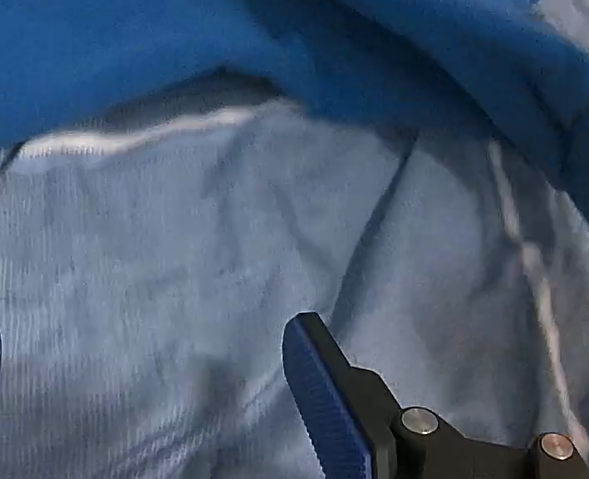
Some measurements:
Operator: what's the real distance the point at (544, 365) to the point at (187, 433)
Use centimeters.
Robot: Estimated: 14.7 centimeters.
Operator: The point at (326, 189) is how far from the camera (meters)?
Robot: The camera is 0.209 meters from the point at (326, 189).
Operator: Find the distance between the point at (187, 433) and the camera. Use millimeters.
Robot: Around 150 millimeters.
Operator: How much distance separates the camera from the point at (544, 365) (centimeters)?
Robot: I'd estimate 19.5 centimeters.
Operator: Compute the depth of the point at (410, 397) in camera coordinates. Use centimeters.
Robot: The depth is 17.3 centimeters.
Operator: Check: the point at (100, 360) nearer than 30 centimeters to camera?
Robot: Yes
